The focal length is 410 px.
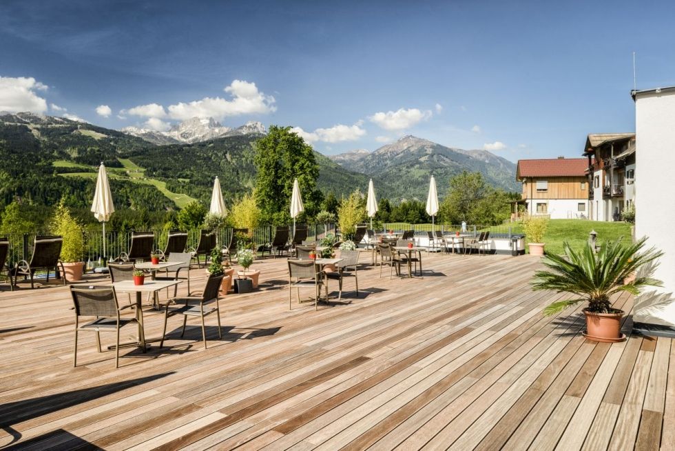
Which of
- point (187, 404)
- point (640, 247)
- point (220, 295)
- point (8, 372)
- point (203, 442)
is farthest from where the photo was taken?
point (220, 295)

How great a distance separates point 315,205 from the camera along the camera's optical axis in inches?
1277

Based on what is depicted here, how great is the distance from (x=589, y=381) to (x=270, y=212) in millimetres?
30646

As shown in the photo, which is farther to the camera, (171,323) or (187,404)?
(171,323)

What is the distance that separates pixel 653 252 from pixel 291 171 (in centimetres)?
2944

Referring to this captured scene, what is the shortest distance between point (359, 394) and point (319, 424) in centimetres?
56

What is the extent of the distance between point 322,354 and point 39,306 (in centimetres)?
527

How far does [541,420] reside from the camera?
8.86 feet

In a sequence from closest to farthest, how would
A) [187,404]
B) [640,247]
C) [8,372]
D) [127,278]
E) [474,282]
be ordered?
[187,404], [8,372], [640,247], [127,278], [474,282]

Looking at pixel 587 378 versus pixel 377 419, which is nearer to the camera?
pixel 377 419

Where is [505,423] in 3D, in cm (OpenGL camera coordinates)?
(109, -129, -265)

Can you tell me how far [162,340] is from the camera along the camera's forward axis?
4375mm

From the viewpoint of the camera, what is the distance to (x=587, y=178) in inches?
1544

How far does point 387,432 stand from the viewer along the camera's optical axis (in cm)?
253

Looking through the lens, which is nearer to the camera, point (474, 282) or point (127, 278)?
point (127, 278)

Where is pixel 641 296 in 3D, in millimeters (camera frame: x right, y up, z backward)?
(3519, -817, -4715)

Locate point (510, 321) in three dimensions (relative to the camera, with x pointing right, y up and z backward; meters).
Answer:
(2.35, -1.30, -5.53)

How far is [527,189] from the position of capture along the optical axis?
41156 mm

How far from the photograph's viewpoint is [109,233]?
1115 cm

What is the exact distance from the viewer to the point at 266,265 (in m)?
11.9

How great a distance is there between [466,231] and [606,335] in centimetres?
1337

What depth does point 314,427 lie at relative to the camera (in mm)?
2605

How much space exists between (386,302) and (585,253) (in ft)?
10.1
